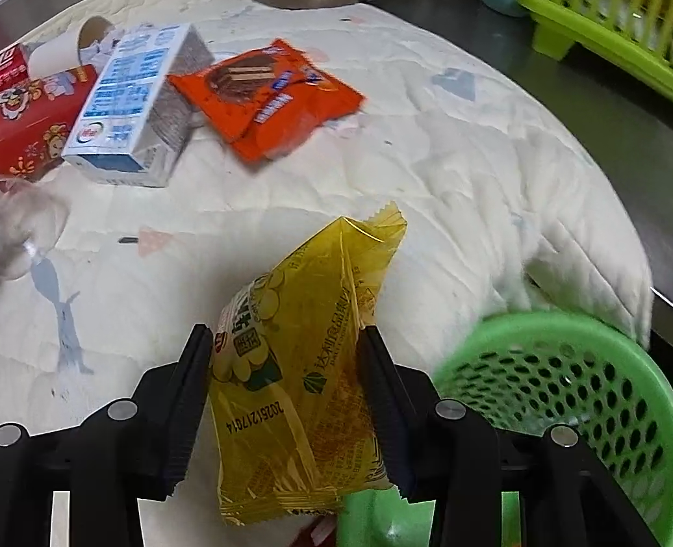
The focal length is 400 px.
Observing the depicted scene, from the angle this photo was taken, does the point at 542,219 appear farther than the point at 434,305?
Yes

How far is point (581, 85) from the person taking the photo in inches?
12.27

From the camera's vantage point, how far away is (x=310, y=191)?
0.224 meters

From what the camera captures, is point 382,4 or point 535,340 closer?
point 535,340

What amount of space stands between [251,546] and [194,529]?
0.025 metres

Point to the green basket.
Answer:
(627, 378)

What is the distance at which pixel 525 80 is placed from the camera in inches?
12.13

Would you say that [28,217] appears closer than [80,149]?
No

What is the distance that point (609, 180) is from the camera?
9.61 inches

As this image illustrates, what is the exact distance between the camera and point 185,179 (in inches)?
9.11

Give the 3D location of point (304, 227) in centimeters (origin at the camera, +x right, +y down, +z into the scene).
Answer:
(-1.7, -2.4, 21.1)

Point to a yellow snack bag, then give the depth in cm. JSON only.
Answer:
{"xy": [303, 378], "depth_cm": 10.8}

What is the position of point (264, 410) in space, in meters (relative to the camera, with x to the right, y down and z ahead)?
(-0.019, 0.039, 0.108)

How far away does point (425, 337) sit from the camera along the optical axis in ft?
0.601

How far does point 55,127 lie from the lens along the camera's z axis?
8.42 inches

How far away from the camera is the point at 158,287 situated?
0.632ft

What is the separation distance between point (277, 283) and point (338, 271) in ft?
0.058

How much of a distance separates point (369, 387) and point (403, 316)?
0.283ft

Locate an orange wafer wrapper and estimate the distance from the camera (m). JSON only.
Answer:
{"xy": [264, 99], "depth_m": 0.211}

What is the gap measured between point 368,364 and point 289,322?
0.025 metres
